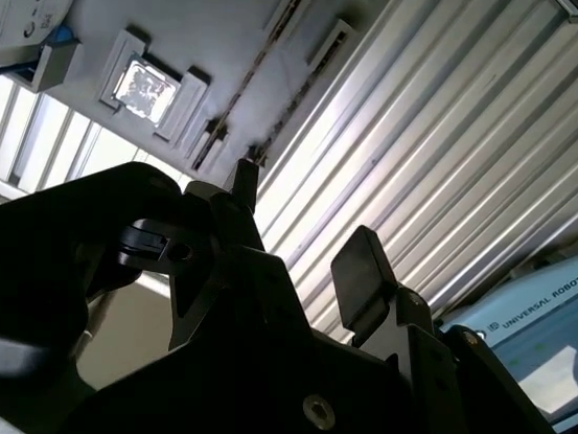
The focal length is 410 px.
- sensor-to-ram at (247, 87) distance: 299 mm
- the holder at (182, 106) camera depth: 294 mm
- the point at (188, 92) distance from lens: 290 mm
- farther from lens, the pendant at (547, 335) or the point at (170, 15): the pendant at (547, 335)
